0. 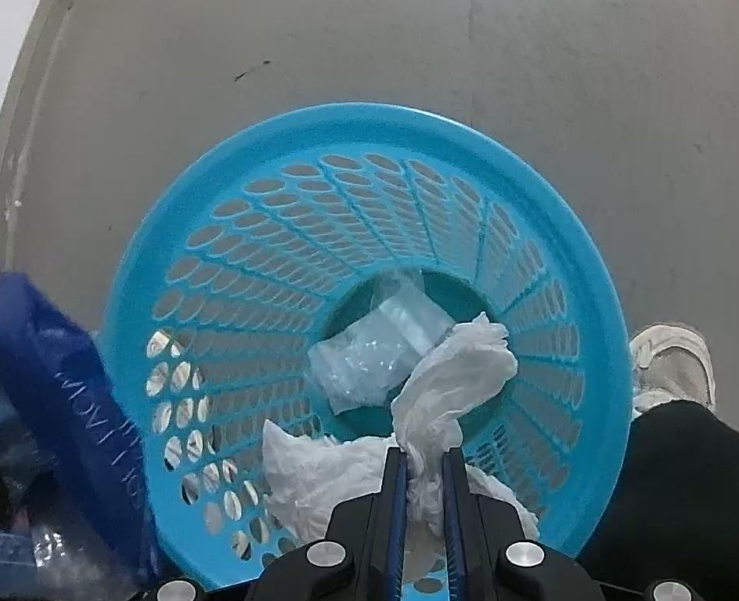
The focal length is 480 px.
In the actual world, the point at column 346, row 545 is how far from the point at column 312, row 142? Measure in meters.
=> 0.20
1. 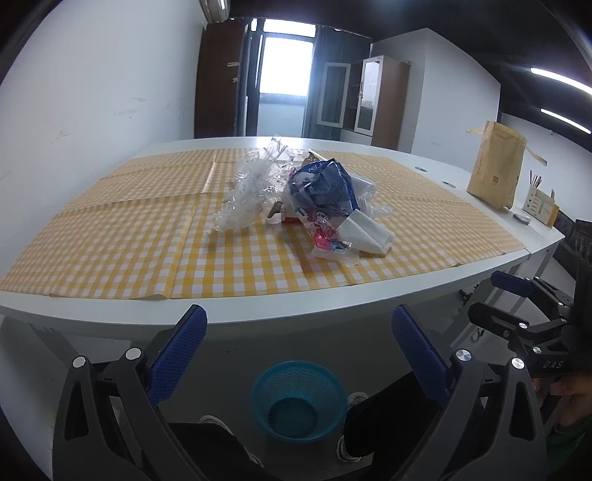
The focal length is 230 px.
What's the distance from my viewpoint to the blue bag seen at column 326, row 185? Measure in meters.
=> 0.28
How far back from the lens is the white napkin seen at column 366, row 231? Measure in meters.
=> 0.29
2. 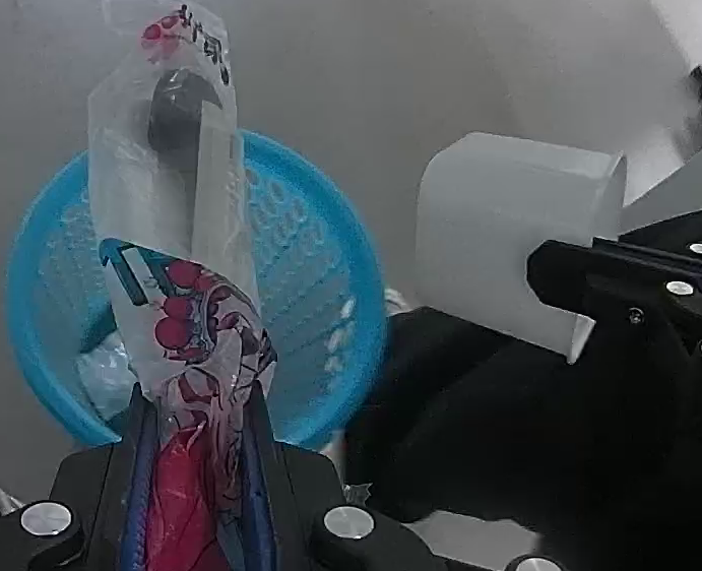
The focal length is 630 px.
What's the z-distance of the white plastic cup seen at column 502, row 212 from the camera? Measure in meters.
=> 0.18
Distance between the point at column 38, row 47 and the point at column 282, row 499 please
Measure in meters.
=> 0.80
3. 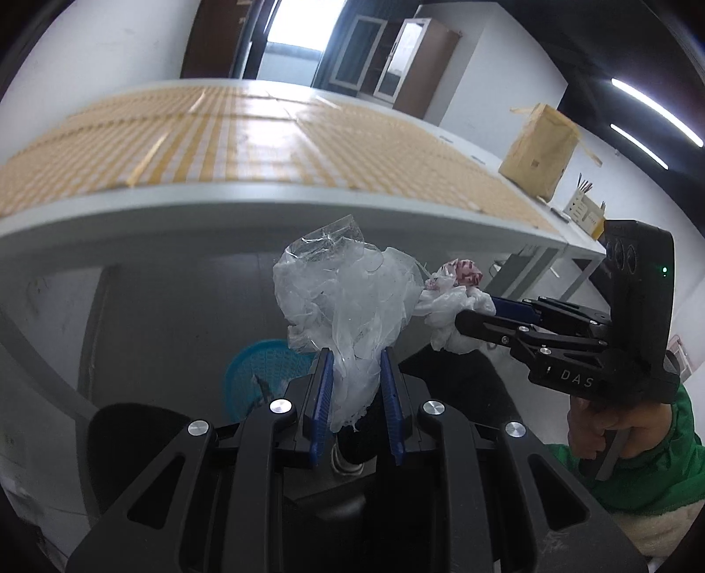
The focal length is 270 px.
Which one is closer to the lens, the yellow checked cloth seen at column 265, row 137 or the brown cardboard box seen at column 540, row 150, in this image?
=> yellow checked cloth
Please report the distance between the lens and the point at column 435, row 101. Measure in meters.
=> 2.20
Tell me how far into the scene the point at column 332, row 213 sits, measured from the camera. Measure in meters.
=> 0.20
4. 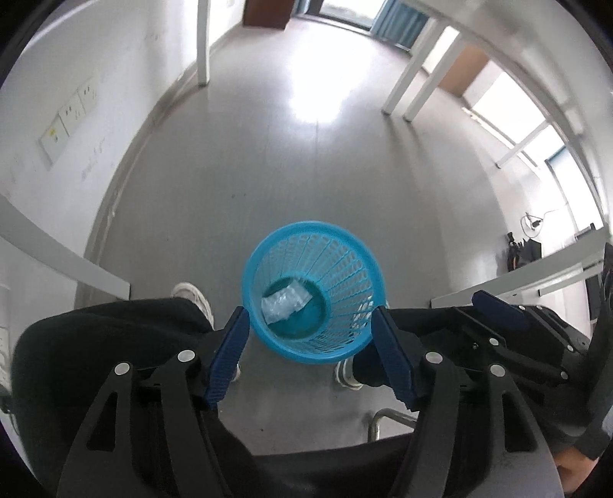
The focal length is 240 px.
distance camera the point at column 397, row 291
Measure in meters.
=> 0.73
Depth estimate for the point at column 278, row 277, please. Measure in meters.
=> 0.64
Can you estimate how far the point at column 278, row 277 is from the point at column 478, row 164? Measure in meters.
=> 1.56
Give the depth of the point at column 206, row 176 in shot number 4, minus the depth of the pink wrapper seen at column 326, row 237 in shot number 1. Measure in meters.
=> 0.45
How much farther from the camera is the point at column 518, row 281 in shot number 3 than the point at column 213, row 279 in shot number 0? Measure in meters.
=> 0.29
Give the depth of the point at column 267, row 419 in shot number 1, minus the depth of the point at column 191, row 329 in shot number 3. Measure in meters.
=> -0.21
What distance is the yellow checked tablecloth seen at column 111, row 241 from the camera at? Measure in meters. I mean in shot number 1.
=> 0.25
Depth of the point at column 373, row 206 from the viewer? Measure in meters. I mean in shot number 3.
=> 0.22
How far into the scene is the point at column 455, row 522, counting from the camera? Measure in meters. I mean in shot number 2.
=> 0.68
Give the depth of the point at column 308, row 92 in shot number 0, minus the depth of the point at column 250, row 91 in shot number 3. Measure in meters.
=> -0.08
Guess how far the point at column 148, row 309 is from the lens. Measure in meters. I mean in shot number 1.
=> 0.18
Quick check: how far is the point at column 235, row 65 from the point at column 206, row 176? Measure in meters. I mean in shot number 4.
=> 0.90
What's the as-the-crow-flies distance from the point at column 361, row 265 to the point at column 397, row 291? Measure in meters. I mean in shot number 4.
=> 0.32
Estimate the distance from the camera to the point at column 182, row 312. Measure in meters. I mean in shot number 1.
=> 0.18
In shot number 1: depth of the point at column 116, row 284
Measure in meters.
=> 0.19
